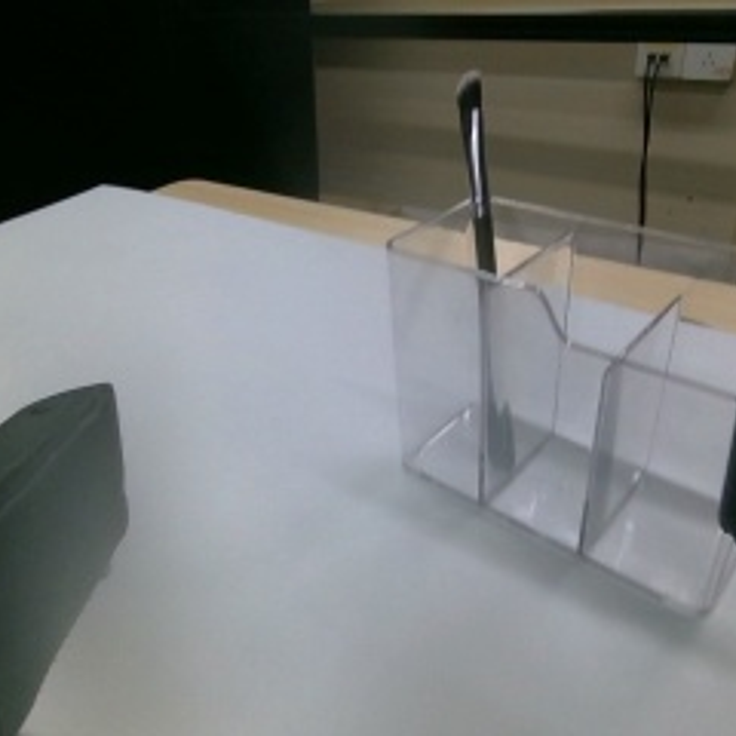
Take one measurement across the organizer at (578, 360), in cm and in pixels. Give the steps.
Actual size: about 11.1 cm
Edge pixels: (519, 522), (626, 228)
Apparent size = sqrt((626 - 519)^2 + (522 - 228)^2) = 313 px
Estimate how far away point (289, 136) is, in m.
1.347
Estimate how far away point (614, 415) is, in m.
0.196
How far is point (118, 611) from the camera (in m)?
0.232
